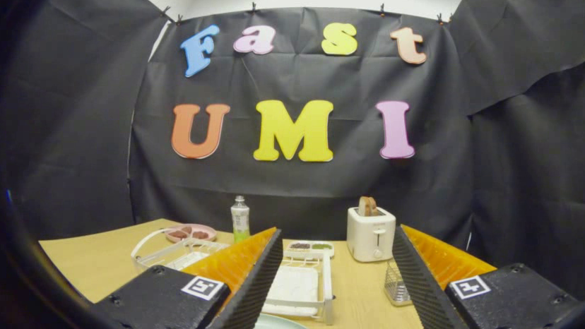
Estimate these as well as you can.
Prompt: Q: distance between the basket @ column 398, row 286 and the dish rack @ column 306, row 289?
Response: Approx. 19.3 cm.

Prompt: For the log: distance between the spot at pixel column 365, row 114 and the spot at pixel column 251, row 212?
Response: Approx. 67.3 cm.

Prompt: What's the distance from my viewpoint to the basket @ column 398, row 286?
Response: Approx. 32.3 cm.

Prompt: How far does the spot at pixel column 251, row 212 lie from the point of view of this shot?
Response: Approx. 93.2 cm.

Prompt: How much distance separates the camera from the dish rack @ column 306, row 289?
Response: Approx. 42.3 cm.

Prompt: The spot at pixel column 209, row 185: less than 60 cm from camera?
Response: Nope.

